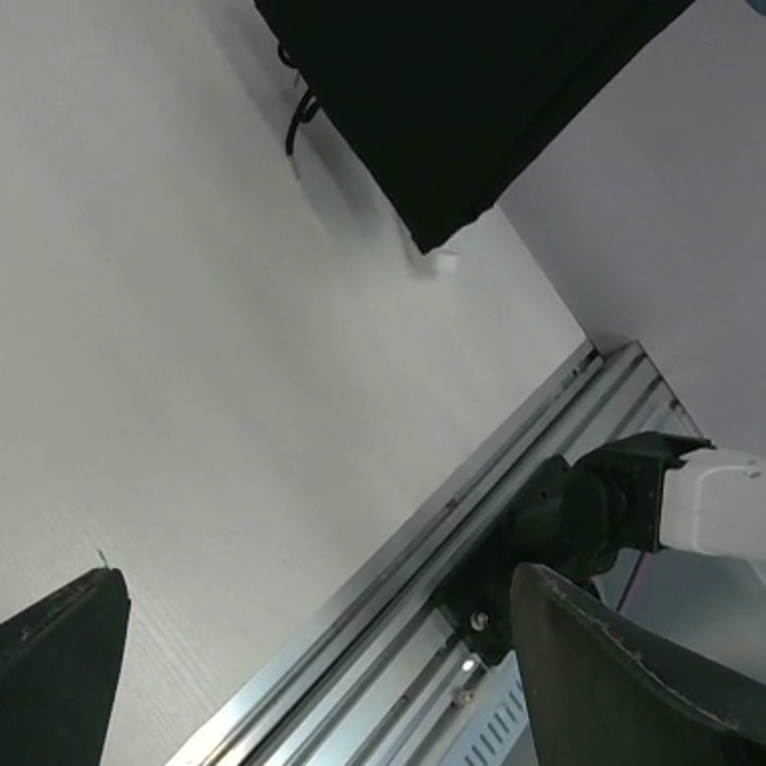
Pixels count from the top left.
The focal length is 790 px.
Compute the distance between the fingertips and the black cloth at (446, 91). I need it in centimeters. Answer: ~41.8cm.
